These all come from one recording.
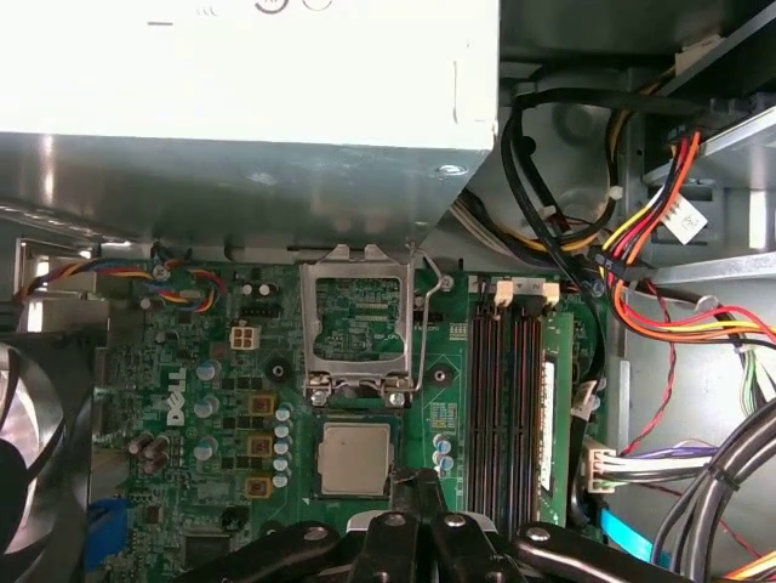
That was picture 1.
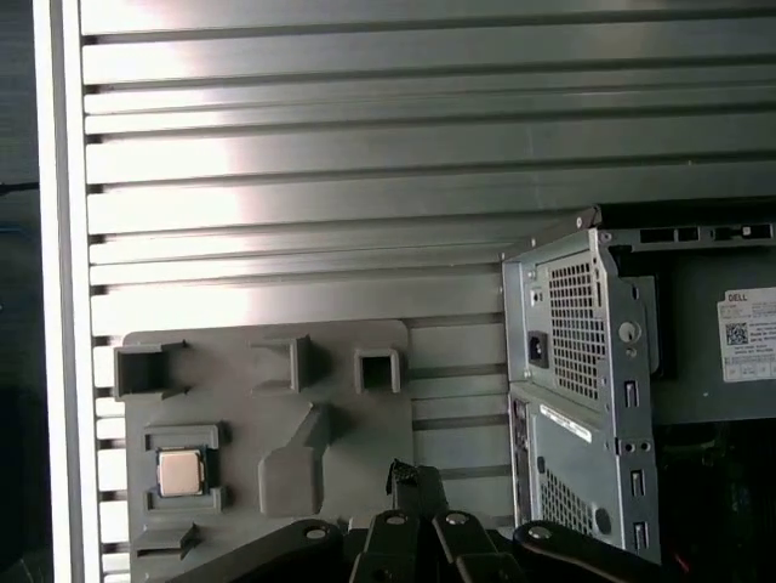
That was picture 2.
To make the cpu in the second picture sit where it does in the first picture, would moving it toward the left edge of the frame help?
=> no
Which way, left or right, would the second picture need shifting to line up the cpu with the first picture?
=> right
